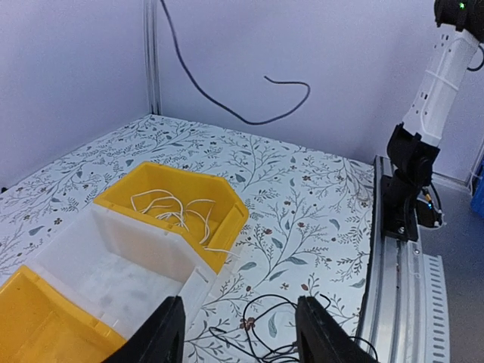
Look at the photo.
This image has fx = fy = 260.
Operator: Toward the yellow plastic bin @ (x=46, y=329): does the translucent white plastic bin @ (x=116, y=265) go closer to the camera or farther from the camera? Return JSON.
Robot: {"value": "closer"}
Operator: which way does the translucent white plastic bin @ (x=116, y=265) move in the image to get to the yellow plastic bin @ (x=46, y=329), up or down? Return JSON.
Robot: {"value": "down"}
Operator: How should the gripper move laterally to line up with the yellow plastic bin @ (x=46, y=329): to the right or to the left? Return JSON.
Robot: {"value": "left"}
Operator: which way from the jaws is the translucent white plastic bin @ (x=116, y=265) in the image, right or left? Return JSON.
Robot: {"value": "left"}
